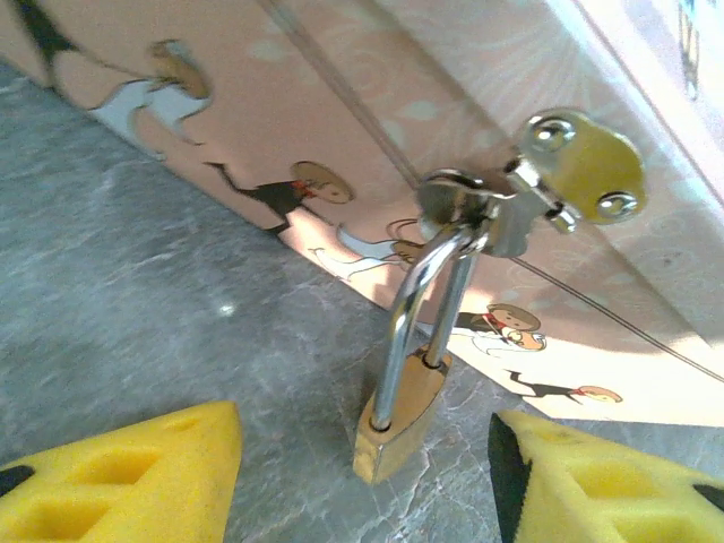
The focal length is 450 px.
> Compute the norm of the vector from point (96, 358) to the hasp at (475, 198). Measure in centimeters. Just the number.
8
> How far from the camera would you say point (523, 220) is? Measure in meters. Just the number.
0.08
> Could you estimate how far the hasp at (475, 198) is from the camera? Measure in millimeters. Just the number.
75
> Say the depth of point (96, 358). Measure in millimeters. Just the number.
88
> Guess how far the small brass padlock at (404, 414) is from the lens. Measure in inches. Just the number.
4
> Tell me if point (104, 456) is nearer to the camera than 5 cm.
no
